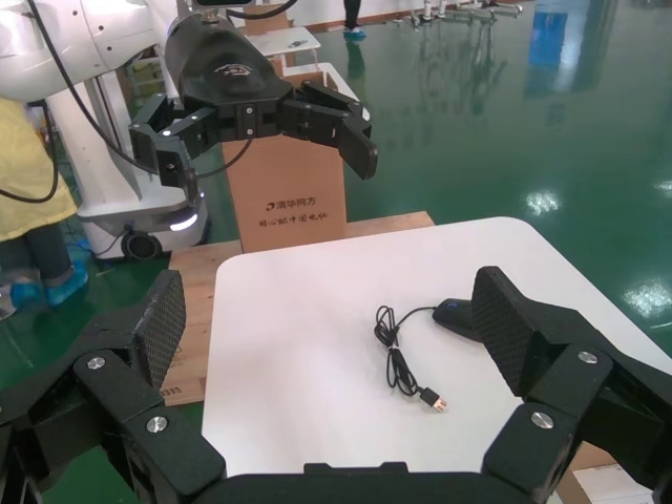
Looking at this photo, is pixel (96,392) or pixel (523,343) farther from where the picture was taken? Reply in plain English.
From the camera's viewpoint, the farther of pixel (96,392) and pixel (523,343) is pixel (523,343).

Looking at this photo, is pixel (571,431) or pixel (606,360) farther from where the picture was taken? Reply in plain English.
From the camera's viewpoint, the farther of pixel (571,431) and pixel (606,360) is pixel (606,360).

Estimate depth: pixel (40,424). Reply in plain English.
Measured from the camera, pixel (40,424) is 8.5 cm away.

What distance separates pixel (621,381) from the camera? Reply in plain English.
Looking through the camera, pixel (621,381) is about 10.3 cm away.

Estimate the real-world distance between pixel (96,392) and pixel (40,424). Reply in plain English.
The estimated distance from pixel (40,424) to pixel (96,392) is 1.2 cm.

